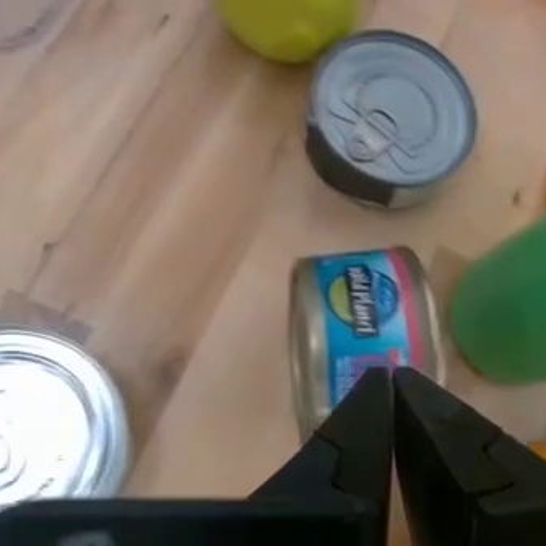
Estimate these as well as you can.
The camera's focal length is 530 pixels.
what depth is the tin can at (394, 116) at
Seen from the camera, the tin can at (394, 116) lies at a depth of 10.3 inches.
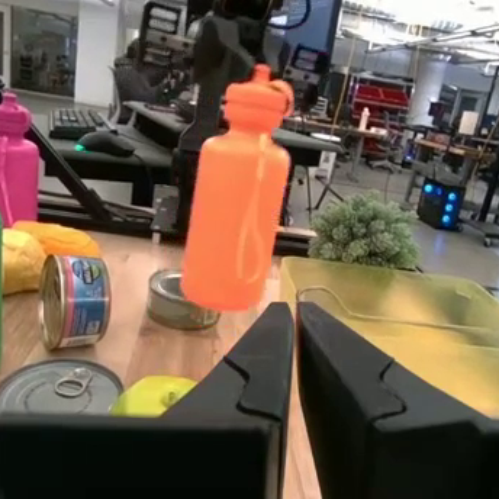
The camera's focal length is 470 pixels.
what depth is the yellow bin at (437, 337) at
Seen from the camera, the yellow bin at (437, 337) lies at a depth of 16.5 inches.
